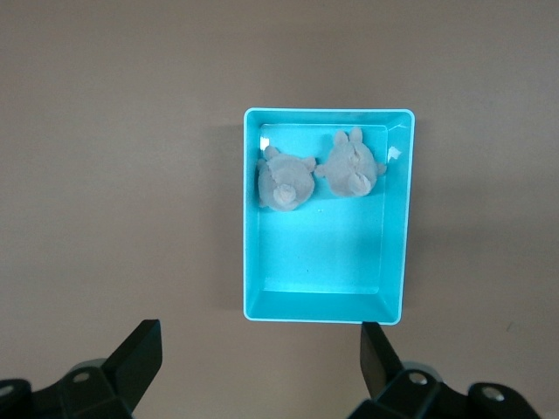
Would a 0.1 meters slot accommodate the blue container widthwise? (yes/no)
No
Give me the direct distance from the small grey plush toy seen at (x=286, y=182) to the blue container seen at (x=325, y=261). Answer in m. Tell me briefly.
Roughly 0.18 meters.
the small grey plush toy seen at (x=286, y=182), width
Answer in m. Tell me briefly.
roughly 0.09 meters
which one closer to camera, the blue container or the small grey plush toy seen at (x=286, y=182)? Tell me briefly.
Going with the small grey plush toy.
